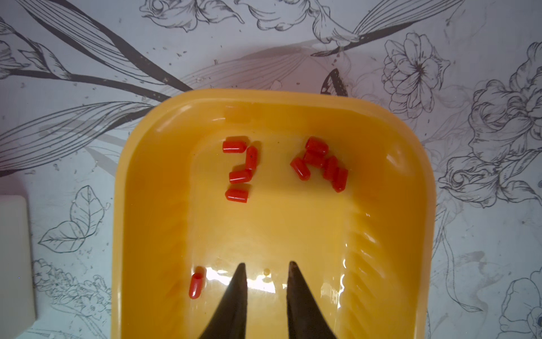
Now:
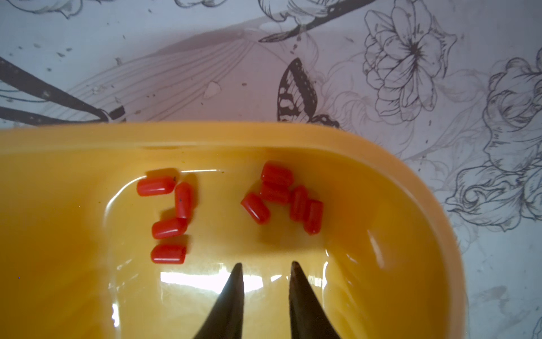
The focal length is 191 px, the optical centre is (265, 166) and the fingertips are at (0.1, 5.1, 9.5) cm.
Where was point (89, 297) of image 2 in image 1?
[180, 220]
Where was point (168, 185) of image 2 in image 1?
[243, 146]
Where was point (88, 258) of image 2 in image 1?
[183, 193]
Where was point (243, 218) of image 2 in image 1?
[290, 175]
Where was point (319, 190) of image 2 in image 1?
[345, 161]
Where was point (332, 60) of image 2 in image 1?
[360, 71]
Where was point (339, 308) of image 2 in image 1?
[355, 249]
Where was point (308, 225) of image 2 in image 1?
[336, 185]
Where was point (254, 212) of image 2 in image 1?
[299, 171]
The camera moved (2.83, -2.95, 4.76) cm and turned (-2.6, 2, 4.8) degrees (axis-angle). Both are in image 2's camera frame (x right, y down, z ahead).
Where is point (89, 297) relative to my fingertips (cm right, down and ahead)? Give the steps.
In image 1: (180, 220)
Lens distortion: small
Corrected for the turn = (180, 220) rotated by (2.6, -2, -4.8) degrees = (178, 219)
Parallax in x = 178 - 89 = 89 px
Pixels from centre = 178 - 265 = -87 px
Depth = (focal length · move right - pixels from centre · move ahead) / parallax = (191 · 2.83 - (-87) · 4.76) / 89 = (540.53 - (-414.12)) / 89 = 954.65 / 89 = 10.7 cm
Right of the camera ≈ -9.9 cm
Down from the camera ≈ 6.9 cm
From the fingertips = (right, down, depth) - fingertips = (-9.9, 6.9, 10.7) - (0.1, 5.1, 9.5) = (-10.0, 1.8, 1.2) cm
Would closing now pinch that exact spot? no
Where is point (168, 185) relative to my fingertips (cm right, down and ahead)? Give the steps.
In image 1: (243, 146)
Lens distortion: small
Corrected for the turn = (243, 146) rotated by (2.6, -2, -4.8) degrees = (234, 139)
Parallax in x = 234 - 168 = 66 px
Pixels from centre = 234 - 265 = -31 px
Depth = (focal length · move right - pixels from centre · move ahead) / parallax = (191 · 2.83 - (-31) · 4.76) / 66 = (540.53 - (-147.56)) / 66 = 688.09 / 66 = 10.4 cm
Right of the camera = (x - centre x) · depth / focal length = (168 - 265) · 10.4 / 191 = -5.3 cm
Down from the camera = (y - centre y) · depth / focal length = (185 - 166) · 10.4 / 191 = 1.0 cm
From the fingertips = (right, down, depth) - fingertips = (-5.3, 1.0, 10.4) - (0.1, 5.1, 9.5) = (-5.4, -4.1, 0.9) cm
Would closing now pinch that exact spot? no
